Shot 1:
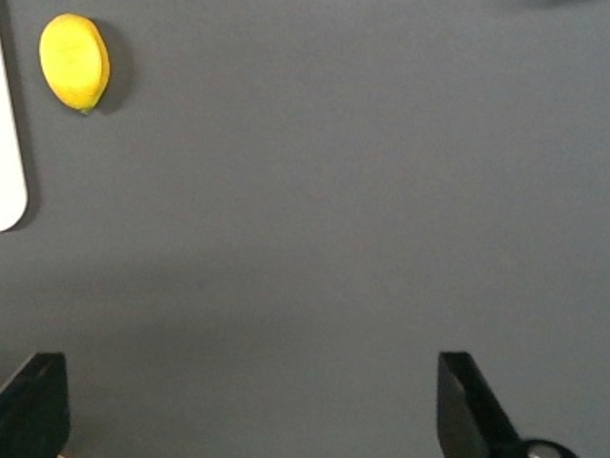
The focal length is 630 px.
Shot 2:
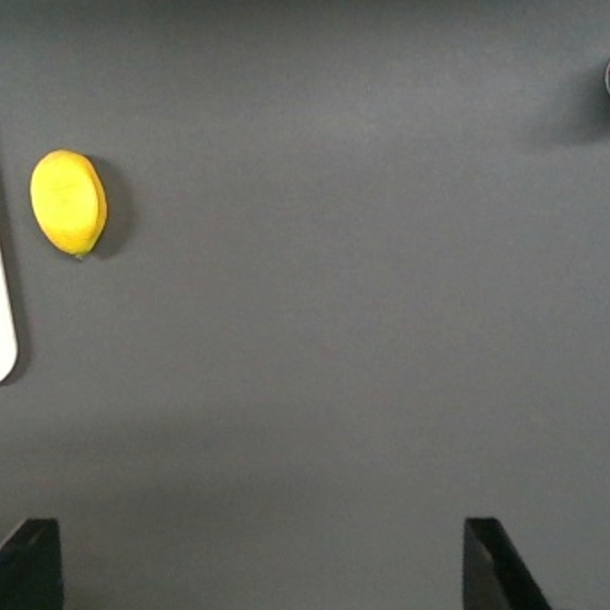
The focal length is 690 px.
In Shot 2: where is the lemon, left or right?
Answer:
Left.
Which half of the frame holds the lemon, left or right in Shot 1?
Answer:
Left.
